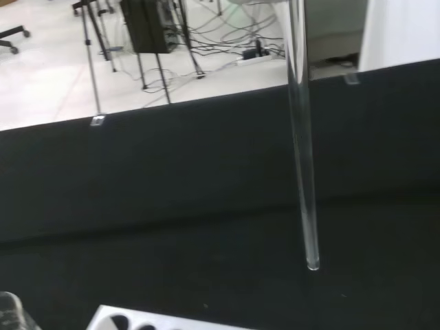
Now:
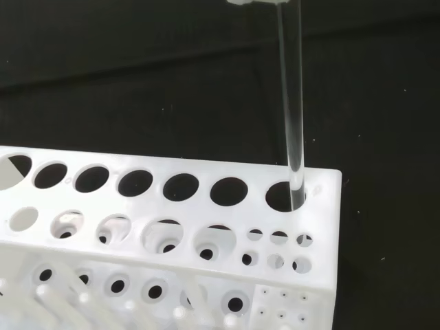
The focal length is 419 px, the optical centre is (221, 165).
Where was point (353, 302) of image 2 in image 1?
out of view
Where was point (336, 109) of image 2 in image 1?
[365, 270]
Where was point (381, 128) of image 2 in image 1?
[403, 291]
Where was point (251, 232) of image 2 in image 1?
out of view
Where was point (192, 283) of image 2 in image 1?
out of view
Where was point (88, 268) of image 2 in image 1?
out of view
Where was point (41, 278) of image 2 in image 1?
out of view
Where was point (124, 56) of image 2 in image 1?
[187, 206]
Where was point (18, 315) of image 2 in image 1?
out of view
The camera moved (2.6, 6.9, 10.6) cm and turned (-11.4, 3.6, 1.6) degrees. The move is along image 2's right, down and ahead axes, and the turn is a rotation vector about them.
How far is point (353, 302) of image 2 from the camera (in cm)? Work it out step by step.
Match in image 1: out of view, so can't triangulate
Depth by eye: about 27.7 cm
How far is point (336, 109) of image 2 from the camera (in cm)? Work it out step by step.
Match in image 1: (365, 270)
Lens distortion: small
Corrected for the turn = (365, 270) rotated by (11.4, -3.6, -1.6) degrees = (334, 180)
Parallax in y = 180 - 109 = 71 px
Pixels from centre = 180 - 165 = 15 px
Depth = (focal length * move down - pixels from centre * move ahead) / parallax = (419 * 6.9 - 15 * 10.6) / 71 = (2891.1 - 159) / 71 = 2732.1 / 71 = 38.5 cm
